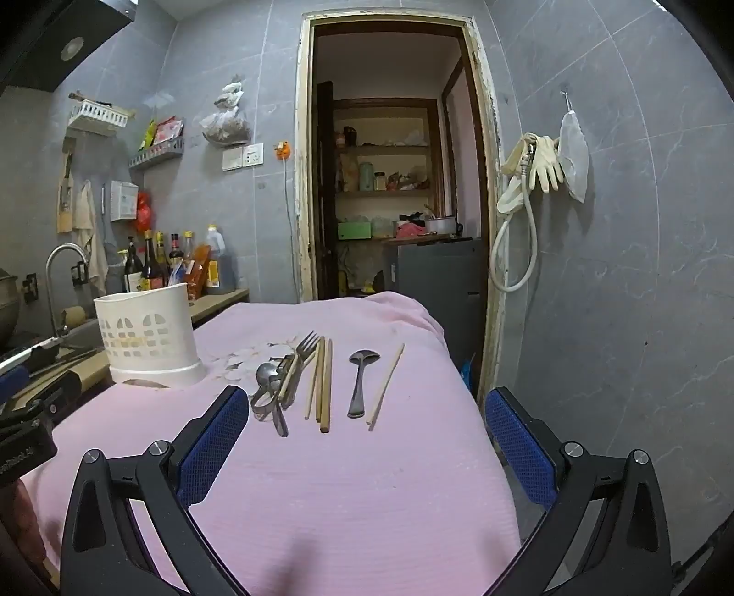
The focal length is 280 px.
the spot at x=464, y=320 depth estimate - 140.3 centimetres
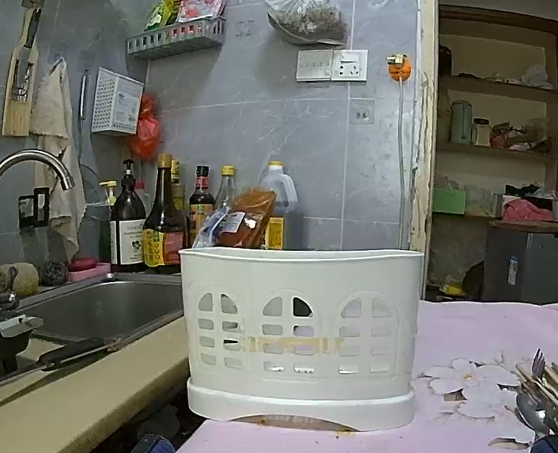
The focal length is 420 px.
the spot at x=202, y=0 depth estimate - 102.8 centimetres
